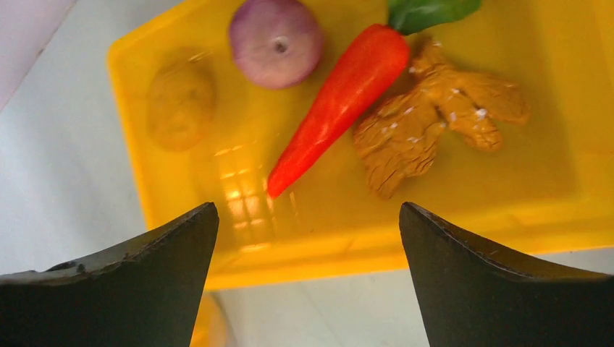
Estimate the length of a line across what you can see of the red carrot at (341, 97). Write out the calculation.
Real size ~ 16.4 cm
Endpoints: (268, 183), (398, 32)
Size in pixels = sqrt((398 - 268)**2 + (183 - 32)**2) = 199 px
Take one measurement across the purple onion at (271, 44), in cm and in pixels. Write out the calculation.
Real size ~ 7.2 cm
Endpoints: (231, 44), (322, 44)
Size in pixels = 322 - 231 = 91 px
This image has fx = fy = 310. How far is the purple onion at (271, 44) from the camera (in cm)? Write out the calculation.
Depth = focal length * real size / size in pixels = 310 * 7.2 / 91 = 24.5 cm
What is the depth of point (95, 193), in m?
0.417
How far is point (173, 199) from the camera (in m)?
0.322
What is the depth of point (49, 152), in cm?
44.6
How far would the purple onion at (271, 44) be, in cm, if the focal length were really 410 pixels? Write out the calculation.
Depth = focal length * real size / size in pixels = 410 * 7.2 / 91 = 32.4 cm
